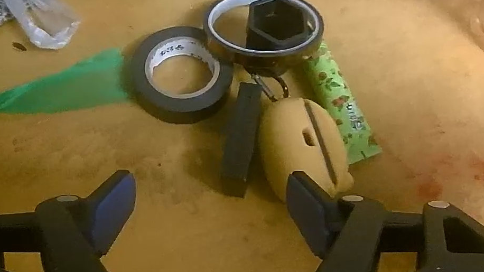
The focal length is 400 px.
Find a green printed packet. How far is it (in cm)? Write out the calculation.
Position in the image: (342, 102)
Edge pixels: (313, 56), (366, 159)
Span in the image = √((366 - 313)² + (159 - 56)²) = 116 px
Actual span ≈ 7.7 cm
Depth = focal length · actual span / span in the image = 400 · 7.7 / 116 = 26.6 cm
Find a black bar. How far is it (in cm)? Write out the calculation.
Position in the image: (241, 139)
Edge pixels: (231, 195), (249, 83)
Span in the image = √((249 - 231)² + (195 - 83)²) = 113 px
Actual span ≈ 6.8 cm
Depth = focal length · actual span / span in the image = 400 · 6.8 / 113 = 24.1 cm
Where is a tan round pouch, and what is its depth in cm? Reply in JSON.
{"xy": [302, 152], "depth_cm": 20.7}
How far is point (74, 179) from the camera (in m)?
0.229
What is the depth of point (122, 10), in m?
0.300
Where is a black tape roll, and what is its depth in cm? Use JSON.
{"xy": [180, 81], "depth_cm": 26.5}
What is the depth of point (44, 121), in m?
0.247
